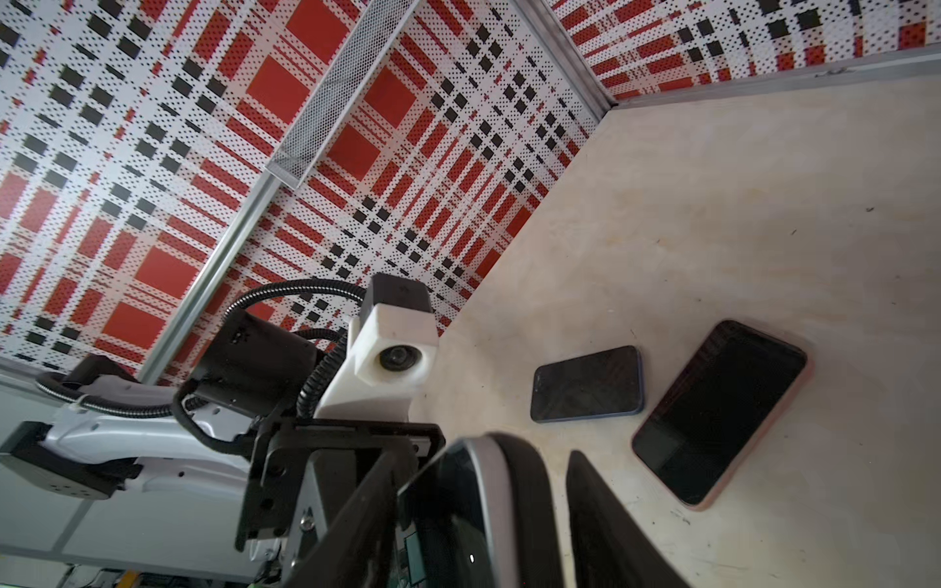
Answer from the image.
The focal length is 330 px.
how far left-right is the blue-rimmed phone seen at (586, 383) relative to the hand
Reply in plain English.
The left-right offset of the blue-rimmed phone seen at (586, 383) with respect to the end effector is 13.2 centimeters to the right.
